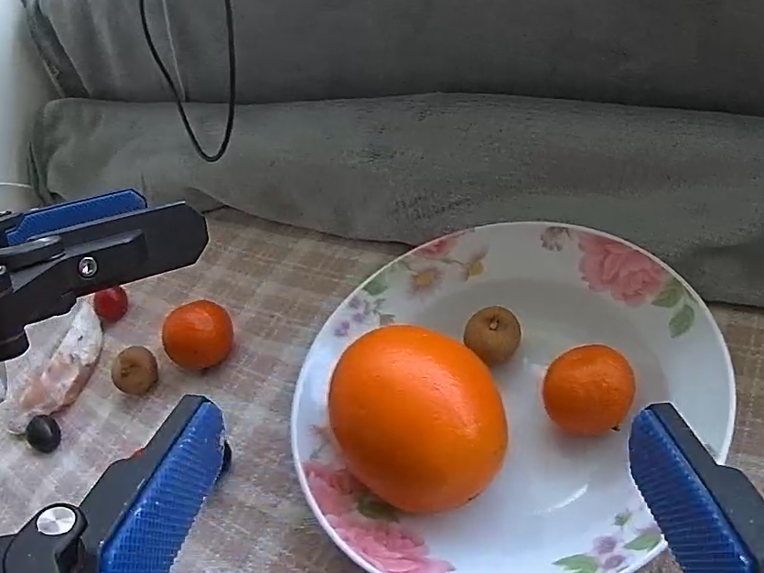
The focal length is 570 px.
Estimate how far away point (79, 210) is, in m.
0.19
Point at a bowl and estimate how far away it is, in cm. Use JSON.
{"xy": [708, 335], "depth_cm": 20.8}
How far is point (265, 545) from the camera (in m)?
0.22
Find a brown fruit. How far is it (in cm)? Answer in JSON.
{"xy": [493, 335], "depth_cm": 24.5}
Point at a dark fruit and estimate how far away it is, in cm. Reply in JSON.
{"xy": [42, 433], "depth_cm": 27.2}
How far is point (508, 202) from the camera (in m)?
0.29
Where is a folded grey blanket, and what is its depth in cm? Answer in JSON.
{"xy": [603, 42], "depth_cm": 24.7}
